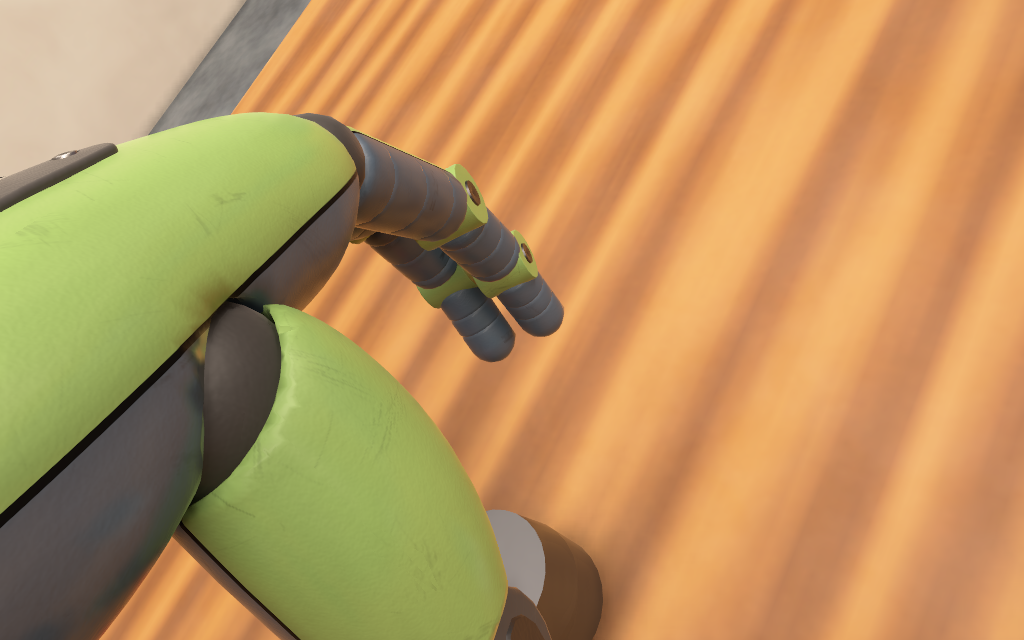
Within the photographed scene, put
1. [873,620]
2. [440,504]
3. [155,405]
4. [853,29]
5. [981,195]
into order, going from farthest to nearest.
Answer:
[853,29] > [981,195] > [873,620] > [440,504] > [155,405]

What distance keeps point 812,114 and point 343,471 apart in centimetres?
27.1

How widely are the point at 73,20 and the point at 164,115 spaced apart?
0.39m

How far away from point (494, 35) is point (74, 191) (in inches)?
15.51

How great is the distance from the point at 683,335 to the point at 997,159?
0.376 ft

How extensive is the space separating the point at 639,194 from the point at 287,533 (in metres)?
0.27

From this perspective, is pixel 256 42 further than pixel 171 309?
Yes

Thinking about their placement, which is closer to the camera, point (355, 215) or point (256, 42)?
point (355, 215)

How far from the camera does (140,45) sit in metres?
2.65

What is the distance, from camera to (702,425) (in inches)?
10.12

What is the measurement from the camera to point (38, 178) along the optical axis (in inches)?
3.09

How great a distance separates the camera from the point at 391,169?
0.463ft

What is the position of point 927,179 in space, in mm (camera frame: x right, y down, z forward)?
(139, -47, 260)

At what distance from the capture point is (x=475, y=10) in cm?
46.5

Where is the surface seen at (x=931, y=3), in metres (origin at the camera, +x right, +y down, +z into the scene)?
(0.159, -0.120, 0.295)

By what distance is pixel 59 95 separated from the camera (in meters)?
2.50

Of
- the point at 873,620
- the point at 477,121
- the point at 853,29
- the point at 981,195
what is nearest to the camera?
the point at 873,620

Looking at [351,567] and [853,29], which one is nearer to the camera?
[351,567]

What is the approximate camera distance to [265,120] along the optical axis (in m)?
0.11

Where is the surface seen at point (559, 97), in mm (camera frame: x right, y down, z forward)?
(23, -110, 382)

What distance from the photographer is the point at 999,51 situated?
27.0cm

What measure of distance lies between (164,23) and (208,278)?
3047 mm

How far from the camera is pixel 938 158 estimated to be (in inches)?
10.29
